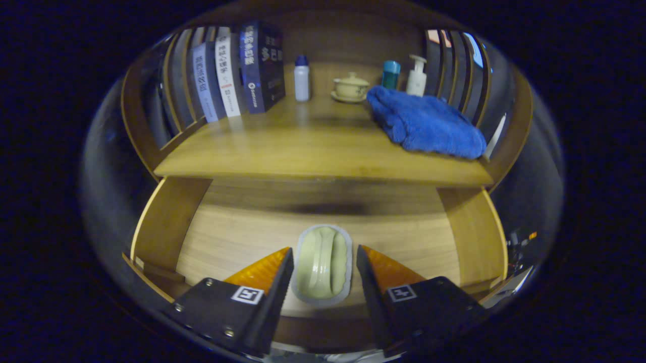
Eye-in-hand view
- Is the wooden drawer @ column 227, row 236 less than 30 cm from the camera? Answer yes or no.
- Yes.
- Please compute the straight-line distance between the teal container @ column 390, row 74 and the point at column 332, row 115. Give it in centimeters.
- Best guess: 18 cm.
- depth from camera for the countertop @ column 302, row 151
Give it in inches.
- Roughly 7 in.
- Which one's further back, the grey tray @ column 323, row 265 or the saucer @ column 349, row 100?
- The saucer.
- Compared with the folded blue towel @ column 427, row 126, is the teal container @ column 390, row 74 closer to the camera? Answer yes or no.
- No.
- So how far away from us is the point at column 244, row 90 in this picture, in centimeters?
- The camera is 22 cm from the point at column 244, row 90.
